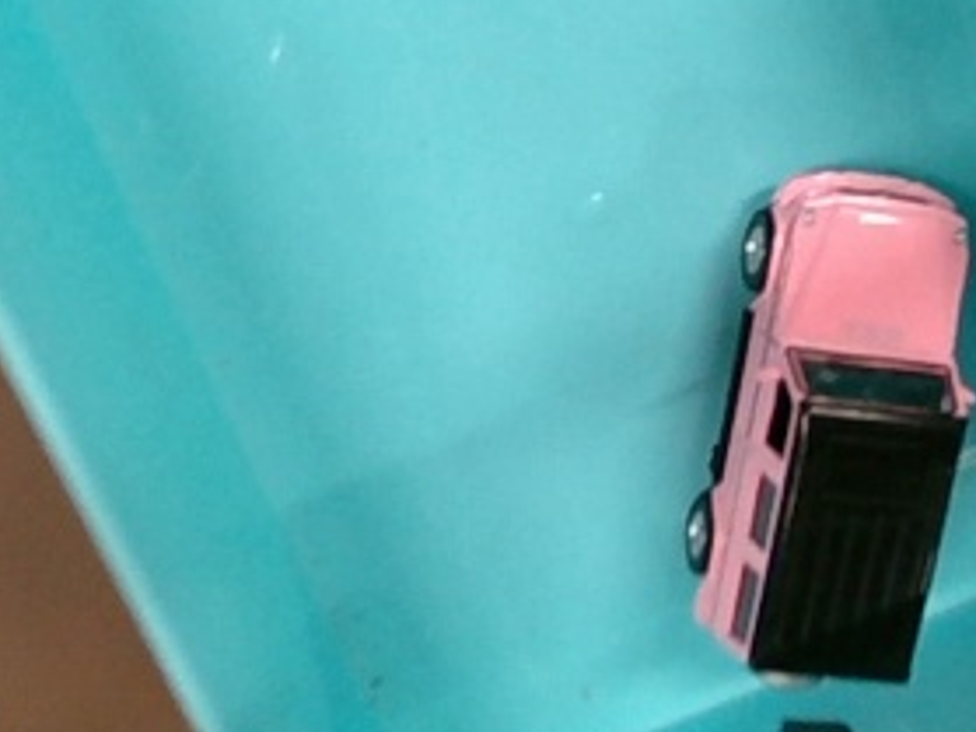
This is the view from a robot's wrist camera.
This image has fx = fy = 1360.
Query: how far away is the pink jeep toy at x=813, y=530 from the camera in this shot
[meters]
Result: around 0.274 meters
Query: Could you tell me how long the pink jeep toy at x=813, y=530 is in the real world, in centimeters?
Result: around 11.0 centimeters
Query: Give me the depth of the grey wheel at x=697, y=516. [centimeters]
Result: around 32.9 centimeters
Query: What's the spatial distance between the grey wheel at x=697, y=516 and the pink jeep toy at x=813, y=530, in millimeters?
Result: around 57 millimeters
